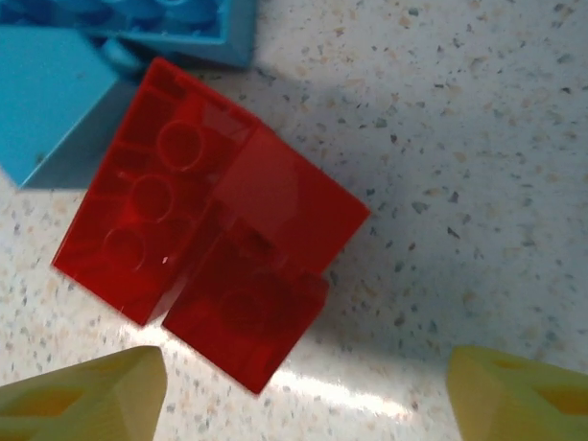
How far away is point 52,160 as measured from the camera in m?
0.093

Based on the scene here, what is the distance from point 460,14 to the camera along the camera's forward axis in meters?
0.103

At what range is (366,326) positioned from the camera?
0.114 m

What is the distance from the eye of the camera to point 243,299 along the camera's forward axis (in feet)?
0.315

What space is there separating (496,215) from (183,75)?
0.092 meters

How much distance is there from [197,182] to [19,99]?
47 millimetres

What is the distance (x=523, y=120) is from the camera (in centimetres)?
10.2

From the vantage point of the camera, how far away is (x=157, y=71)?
3.67 inches

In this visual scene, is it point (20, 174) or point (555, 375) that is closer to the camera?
point (555, 375)

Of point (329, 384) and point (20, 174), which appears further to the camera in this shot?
point (329, 384)

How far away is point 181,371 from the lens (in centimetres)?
12.5

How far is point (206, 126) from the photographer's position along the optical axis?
0.096 metres

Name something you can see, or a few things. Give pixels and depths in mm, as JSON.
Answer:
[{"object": "red brick", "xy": [213, 268], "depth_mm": 96}]

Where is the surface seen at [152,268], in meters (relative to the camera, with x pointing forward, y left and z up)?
(0.100, 0.038, -0.013)

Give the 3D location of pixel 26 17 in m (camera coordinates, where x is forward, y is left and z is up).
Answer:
(0.101, 0.072, 0.054)

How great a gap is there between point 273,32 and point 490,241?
0.088 m

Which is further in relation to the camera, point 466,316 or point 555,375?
point 466,316

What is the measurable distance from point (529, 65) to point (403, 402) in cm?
10.4
